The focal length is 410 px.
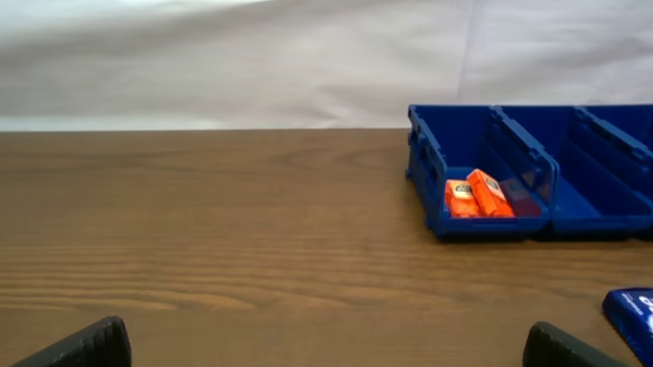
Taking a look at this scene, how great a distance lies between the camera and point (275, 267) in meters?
0.35

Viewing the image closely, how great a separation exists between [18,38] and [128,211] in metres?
0.32

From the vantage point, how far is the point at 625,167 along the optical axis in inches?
15.53

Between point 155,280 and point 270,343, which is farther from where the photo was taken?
point 155,280

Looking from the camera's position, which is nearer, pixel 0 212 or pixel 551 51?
pixel 0 212

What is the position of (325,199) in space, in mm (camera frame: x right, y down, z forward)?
(-2, 18, 448)

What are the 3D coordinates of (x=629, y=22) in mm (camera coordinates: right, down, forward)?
(400, -213, 550)

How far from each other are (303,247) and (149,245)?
0.14 m

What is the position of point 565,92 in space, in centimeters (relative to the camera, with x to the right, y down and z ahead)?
(34.4, -13.1, 59.8)

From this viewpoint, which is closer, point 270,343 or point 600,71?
point 270,343

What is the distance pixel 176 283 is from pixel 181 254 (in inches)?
1.49

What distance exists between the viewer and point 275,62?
0.56m

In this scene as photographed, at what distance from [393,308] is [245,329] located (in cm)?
11.4

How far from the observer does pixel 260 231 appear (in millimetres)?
398

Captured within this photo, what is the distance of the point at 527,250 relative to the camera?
1.245 feet

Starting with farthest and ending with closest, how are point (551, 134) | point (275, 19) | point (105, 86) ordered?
point (105, 86) → point (275, 19) → point (551, 134)

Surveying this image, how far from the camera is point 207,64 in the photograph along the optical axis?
56.0 cm

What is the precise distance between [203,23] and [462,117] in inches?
13.68

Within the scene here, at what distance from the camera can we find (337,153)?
54.7 cm

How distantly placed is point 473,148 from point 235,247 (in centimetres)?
30.1

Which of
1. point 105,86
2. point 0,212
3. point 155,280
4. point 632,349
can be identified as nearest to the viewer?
point 632,349

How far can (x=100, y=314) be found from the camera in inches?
12.04

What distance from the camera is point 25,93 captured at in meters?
0.57
